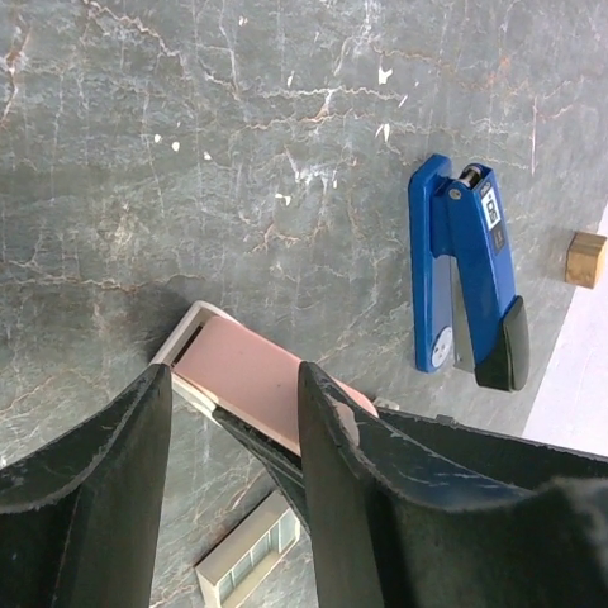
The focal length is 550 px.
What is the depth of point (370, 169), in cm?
24.8
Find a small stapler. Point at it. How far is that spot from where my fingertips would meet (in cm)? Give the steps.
Where the fingertips would meet: pixel (231, 374), depth ~ 14.9 cm
Small stapler: pixel (470, 323), depth ~ 31.5 cm
Ahead = object depth - fingertip depth = 31.5 - 14.9 = 16.6 cm
Right of the fingertips ~ 13.5 cm
Down from the fingertips ~ -0.8 cm
Total distance = sqrt(ahead**2 + right**2 + down**2) = sqrt(16.6**2 + 13.5**2 + (-0.8)**2) = 21.4 cm
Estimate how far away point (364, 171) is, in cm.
24.5
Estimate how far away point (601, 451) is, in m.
0.698
